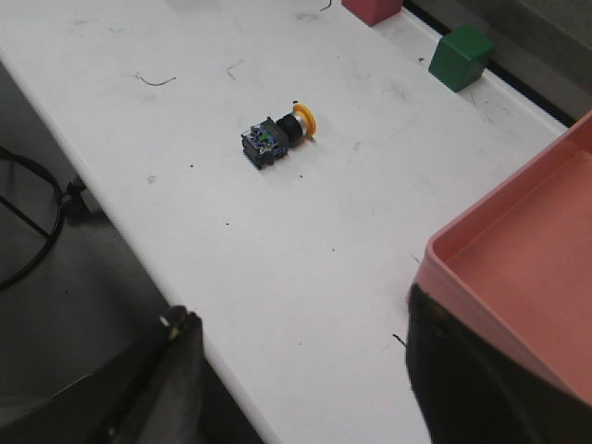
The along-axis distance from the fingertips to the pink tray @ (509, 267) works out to twenty-nine centimetres.
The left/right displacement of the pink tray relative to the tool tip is twenty centimetres right.
